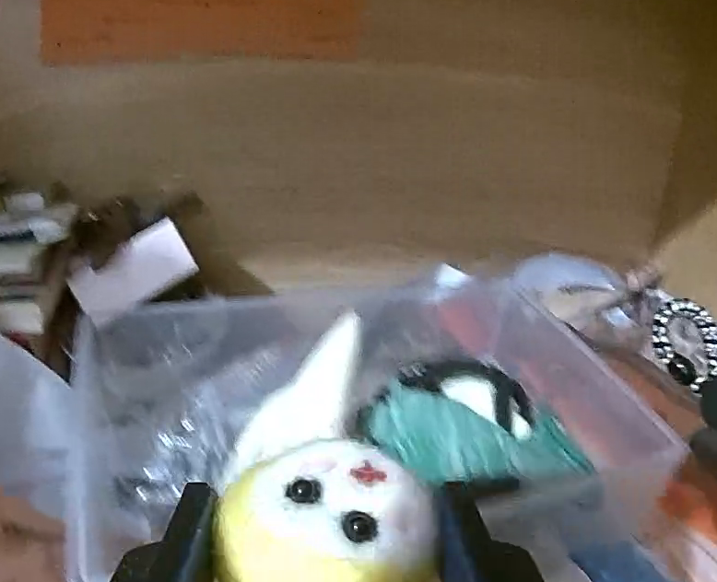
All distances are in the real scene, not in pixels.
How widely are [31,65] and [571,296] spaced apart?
47.8 centimetres

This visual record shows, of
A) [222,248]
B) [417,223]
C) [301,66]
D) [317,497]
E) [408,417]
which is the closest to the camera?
[317,497]

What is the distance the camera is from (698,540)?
25.2cm

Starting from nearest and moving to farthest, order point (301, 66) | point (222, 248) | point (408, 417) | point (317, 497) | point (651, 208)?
1. point (317, 497)
2. point (408, 417)
3. point (301, 66)
4. point (222, 248)
5. point (651, 208)

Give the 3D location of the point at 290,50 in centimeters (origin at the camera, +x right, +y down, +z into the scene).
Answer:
(-4.2, -15.8, 34.4)

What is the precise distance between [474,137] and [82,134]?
0.28 m

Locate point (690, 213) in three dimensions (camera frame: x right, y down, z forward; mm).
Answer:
(305, -79, 453)

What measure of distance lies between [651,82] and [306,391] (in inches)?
16.26

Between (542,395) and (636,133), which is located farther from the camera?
(636,133)

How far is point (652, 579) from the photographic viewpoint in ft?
0.75

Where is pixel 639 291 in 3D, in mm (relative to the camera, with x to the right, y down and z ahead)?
(272, -5, 503)

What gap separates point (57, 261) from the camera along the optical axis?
0.28 metres

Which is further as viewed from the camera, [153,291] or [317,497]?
[153,291]

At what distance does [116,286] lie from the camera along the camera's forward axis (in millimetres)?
299

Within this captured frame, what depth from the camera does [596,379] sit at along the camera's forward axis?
0.899 feet

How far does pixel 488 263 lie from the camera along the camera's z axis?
1.531 ft

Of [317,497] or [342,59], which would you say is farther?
[342,59]

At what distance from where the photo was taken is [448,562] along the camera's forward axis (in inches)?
3.77

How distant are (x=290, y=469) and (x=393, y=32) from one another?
0.33 meters

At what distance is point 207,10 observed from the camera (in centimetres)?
31.5

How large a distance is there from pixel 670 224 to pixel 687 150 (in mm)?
74

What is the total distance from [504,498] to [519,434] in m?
0.08

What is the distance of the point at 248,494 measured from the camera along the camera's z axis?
10.1cm
